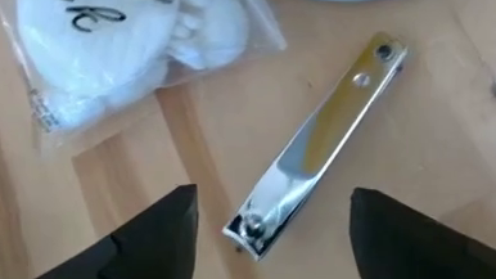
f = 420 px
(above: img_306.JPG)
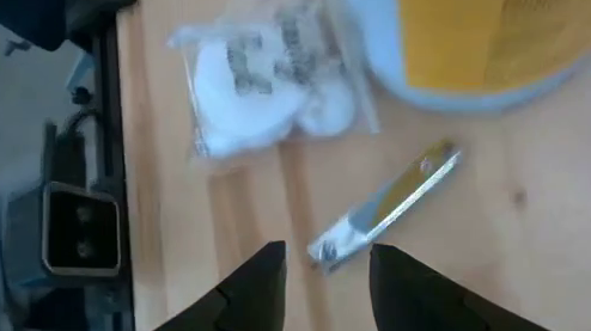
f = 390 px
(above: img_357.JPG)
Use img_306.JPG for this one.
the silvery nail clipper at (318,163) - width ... 0.014 metres
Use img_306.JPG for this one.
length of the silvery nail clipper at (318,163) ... 0.081 metres
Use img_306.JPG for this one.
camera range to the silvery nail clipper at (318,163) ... 0.129 metres
